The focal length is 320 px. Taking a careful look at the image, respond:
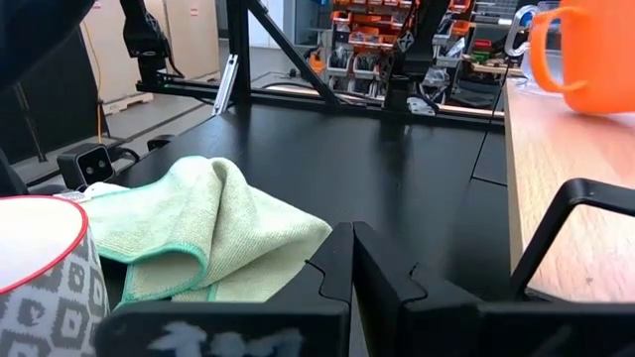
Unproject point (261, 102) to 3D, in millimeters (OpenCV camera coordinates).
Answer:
(-135, -184, 755)

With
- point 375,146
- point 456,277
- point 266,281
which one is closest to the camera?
point 266,281

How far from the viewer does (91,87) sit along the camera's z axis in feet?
8.03

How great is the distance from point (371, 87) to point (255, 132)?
1.81m

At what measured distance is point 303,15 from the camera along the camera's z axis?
4.92m

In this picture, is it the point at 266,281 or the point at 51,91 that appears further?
the point at 51,91

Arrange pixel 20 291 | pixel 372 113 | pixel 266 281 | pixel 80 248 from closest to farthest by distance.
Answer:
pixel 20 291, pixel 80 248, pixel 266 281, pixel 372 113

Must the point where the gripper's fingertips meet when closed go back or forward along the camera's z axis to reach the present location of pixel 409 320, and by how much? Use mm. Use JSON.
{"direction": "back", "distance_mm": 54}

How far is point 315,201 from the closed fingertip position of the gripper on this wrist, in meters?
0.29

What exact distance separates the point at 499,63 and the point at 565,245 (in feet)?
8.10

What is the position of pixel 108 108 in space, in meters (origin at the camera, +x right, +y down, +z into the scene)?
(-1.859, -0.639, 2.817)

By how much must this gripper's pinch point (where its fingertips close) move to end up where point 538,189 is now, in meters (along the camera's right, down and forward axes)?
(0.093, -0.014, 0.041)

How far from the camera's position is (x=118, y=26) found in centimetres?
270.6

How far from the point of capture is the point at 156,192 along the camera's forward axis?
36.5 centimetres

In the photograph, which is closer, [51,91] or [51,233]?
[51,233]

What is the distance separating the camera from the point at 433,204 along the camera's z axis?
411mm

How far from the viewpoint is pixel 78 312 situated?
0.16 metres

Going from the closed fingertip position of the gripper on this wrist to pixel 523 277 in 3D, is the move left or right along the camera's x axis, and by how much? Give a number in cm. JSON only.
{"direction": "right", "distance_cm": 5.0}

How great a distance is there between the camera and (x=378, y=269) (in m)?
0.07

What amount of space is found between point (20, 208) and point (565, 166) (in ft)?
1.01

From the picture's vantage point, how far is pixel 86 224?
17.0 centimetres

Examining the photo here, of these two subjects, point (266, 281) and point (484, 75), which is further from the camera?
point (484, 75)

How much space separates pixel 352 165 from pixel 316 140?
0.361ft

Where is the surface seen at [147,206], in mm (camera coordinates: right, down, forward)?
(-167, 25, 312)

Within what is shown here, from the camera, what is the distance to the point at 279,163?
0.49 metres

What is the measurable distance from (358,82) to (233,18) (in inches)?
66.99
